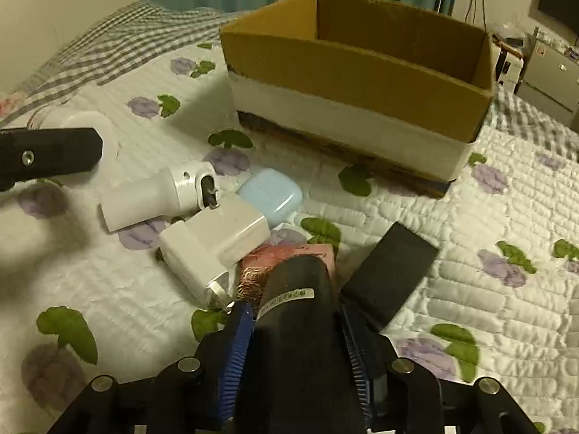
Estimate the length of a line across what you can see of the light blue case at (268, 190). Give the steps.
True size ~ 4.9 cm
Edges: (252, 174), (292, 214)
Apparent size = sqrt((292 - 252)**2 + (214 - 174)**2) = 57 px
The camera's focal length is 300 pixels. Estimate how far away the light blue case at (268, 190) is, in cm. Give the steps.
Depth = focal length * true size / apparent size = 300 * 4.9 / 57 = 25.8 cm
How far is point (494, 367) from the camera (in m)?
0.157
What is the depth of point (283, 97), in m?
0.221
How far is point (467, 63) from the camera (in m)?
0.260
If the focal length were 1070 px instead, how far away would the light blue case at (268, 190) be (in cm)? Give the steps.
Depth = focal length * true size / apparent size = 1070 * 4.9 / 57 = 92.0 cm
